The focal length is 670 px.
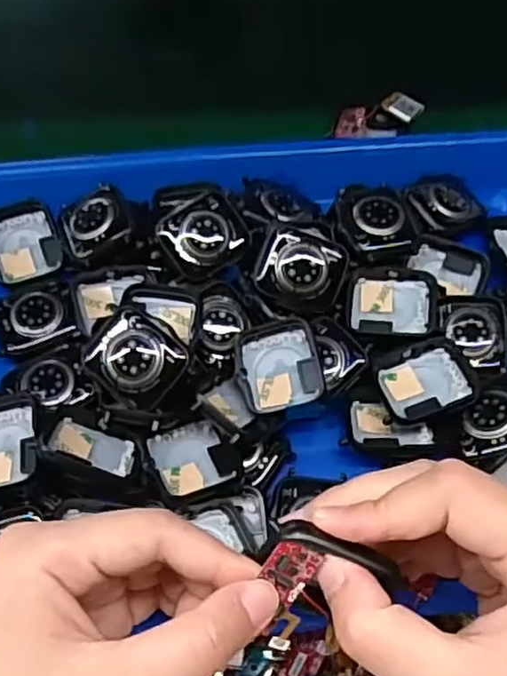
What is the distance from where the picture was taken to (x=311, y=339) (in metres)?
0.30

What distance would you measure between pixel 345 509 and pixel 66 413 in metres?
0.15

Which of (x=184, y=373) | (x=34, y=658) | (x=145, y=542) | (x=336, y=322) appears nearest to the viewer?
(x=34, y=658)

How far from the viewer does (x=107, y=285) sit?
33.5 centimetres

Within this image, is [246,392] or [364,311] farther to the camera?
[364,311]

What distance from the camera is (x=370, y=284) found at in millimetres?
335

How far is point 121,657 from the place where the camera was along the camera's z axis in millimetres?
170

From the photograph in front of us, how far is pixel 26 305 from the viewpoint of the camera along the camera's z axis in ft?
1.07

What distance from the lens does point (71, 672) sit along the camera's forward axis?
0.547ft

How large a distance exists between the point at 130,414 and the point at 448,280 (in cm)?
17.7

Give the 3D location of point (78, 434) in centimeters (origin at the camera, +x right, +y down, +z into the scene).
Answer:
(-7.5, 4.2, 28.7)

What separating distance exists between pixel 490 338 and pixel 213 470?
0.14 m

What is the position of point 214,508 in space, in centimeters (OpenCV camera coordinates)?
(-1.6, 7.1, 27.2)

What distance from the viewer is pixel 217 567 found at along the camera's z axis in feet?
0.65

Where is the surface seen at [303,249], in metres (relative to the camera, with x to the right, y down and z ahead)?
(0.023, -0.040, 0.324)

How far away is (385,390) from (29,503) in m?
0.16

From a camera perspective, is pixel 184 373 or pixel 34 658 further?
pixel 184 373

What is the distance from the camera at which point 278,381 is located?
30.6cm

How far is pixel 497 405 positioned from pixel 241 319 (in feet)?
0.40

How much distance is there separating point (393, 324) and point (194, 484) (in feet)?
0.40

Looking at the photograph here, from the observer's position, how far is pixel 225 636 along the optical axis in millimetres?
179

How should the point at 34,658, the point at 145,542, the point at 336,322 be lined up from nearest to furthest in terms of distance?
the point at 34,658, the point at 145,542, the point at 336,322

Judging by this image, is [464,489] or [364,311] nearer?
[464,489]
